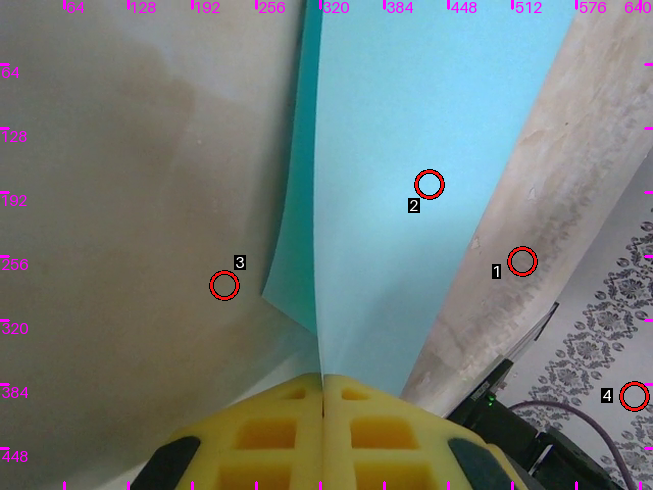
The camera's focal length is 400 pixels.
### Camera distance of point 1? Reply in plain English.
From the look of it, point 1 is 26.0 cm from the camera.

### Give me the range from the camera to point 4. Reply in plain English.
Point 4 lies at roughly 60.0 cm from the camera.

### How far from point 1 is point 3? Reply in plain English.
Measured in 3D, the distance from point 3 to point 1 is 24.0 cm.

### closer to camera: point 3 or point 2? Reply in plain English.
Of point 3 and point 2, the shallower in depth is point 3.

